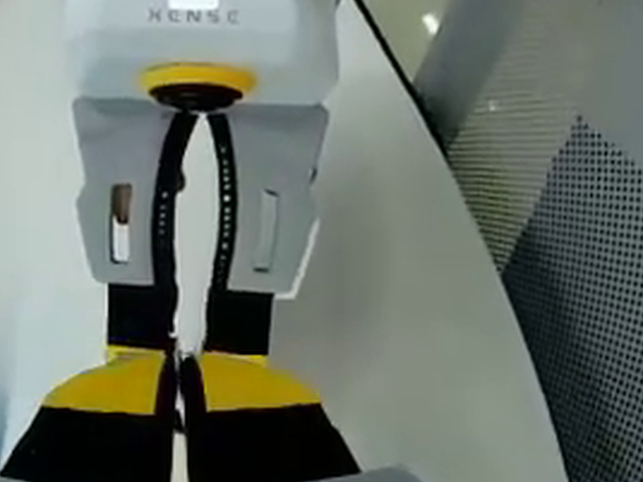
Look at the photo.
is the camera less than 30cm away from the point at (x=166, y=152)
yes
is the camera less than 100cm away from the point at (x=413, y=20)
no
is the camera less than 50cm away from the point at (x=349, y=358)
yes
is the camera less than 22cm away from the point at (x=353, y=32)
no
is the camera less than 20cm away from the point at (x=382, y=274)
no
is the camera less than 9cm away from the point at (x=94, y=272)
no
